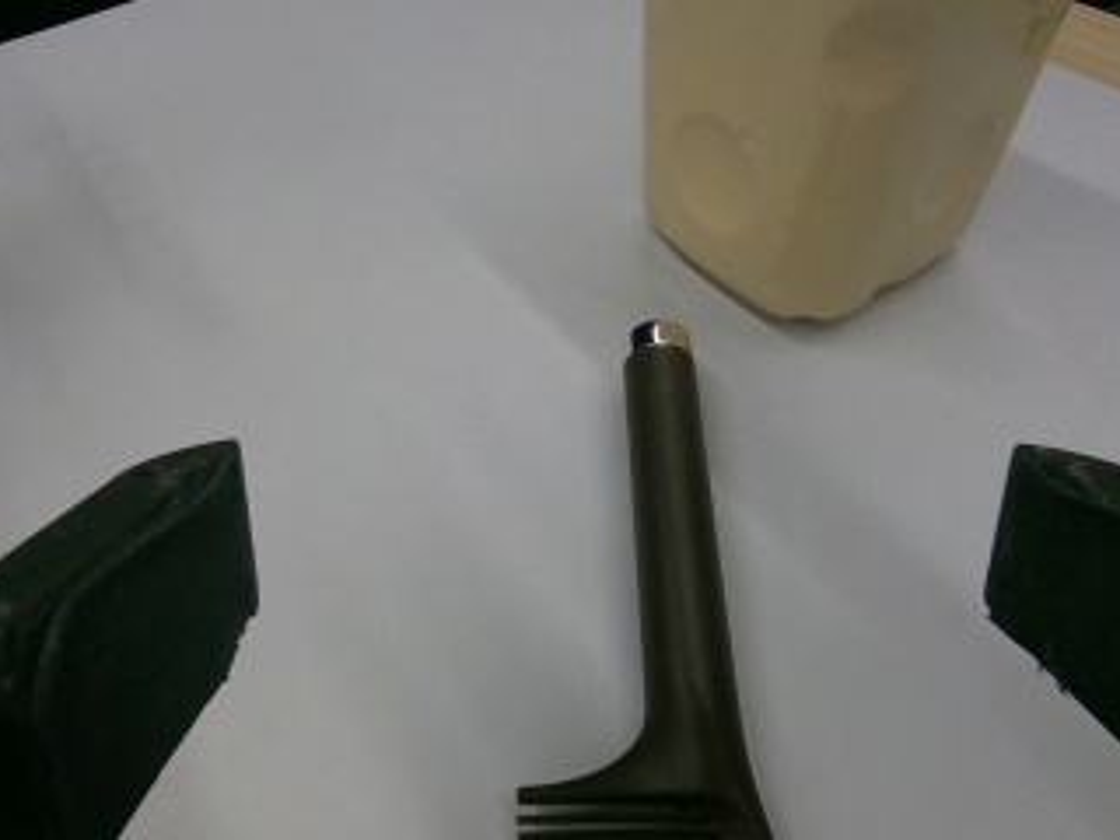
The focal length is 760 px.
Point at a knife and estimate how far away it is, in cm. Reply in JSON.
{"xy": [670, 526], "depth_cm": 16.9}
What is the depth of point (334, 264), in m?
0.26
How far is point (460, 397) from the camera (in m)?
0.22
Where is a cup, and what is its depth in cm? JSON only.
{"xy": [838, 141], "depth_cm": 16.8}
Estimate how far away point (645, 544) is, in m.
0.17
